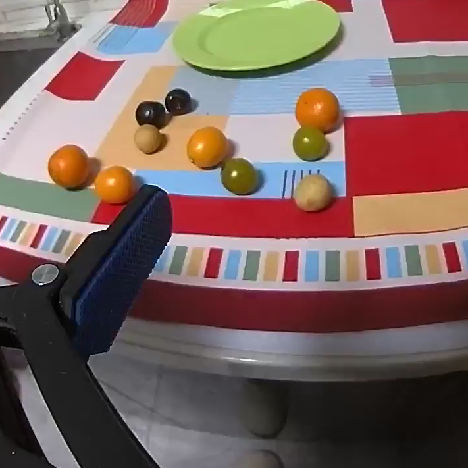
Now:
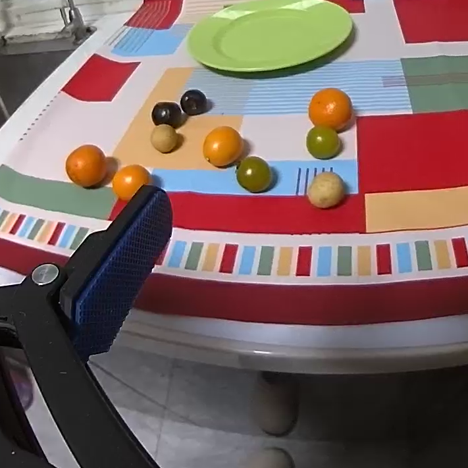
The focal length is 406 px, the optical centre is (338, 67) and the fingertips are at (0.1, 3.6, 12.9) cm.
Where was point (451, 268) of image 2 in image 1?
[442, 273]
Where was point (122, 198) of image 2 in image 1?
[106, 200]
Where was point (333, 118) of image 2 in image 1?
[320, 119]
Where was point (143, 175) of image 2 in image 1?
[126, 176]
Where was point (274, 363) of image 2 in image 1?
[262, 370]
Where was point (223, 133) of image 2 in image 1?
[207, 134]
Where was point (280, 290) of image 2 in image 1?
[267, 296]
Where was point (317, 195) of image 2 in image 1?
[304, 198]
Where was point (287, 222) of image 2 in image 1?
[273, 225]
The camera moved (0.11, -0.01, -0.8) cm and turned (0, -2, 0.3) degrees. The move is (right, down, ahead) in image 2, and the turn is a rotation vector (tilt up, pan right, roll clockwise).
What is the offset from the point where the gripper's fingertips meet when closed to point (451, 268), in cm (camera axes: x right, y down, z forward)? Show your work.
Match in image 1: (442, 273)
Lens distortion: too large to triangulate
Depth by eye ≈ 23.9 cm
Right of the camera ≈ 7.5 cm
Down from the camera ≈ 13.4 cm
From the fingertips = (right, down, depth) - fingertips = (7.5, 13.4, 23.9) - (0.1, 3.6, 12.9) = (7.4, 9.8, 11.0) cm
Between the fingers? no
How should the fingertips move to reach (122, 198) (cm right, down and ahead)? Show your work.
Match in image 1: (106, 200)
Lens distortion: too large to triangulate
Depth by eye ≈ 29.2 cm
Right of the camera ≈ -18.0 cm
Down from the camera ≈ 11.0 cm
From the fingertips = (right, down, depth) - fingertips = (-18.0, 11.0, 29.2) - (0.1, 3.6, 12.9) = (-18.1, 7.4, 16.3) cm
Between the fingers? no
